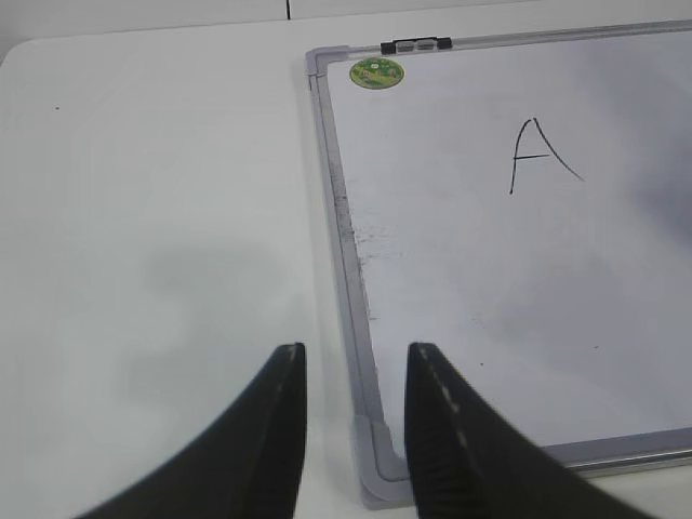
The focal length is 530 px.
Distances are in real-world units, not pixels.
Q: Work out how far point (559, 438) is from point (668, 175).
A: 26.0cm
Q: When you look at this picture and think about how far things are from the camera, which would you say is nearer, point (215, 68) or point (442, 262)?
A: point (442, 262)
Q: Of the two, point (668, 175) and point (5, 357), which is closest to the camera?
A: point (5, 357)
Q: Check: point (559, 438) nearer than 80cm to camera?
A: yes
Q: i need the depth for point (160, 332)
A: 36.2cm
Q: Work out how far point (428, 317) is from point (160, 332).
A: 18.2cm
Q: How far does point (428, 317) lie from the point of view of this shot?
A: 36.2cm
